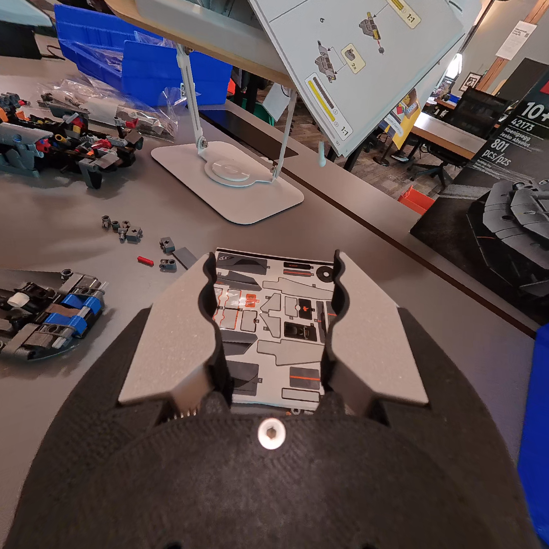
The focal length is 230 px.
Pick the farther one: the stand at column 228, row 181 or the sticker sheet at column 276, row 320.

The stand.

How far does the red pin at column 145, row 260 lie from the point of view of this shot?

23.1cm.

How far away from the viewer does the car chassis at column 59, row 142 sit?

28.0cm.

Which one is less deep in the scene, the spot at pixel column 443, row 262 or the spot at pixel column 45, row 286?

The spot at pixel column 45, row 286.

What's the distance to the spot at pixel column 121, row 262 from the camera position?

22.7cm.

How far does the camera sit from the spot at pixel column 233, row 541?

3.7cm.

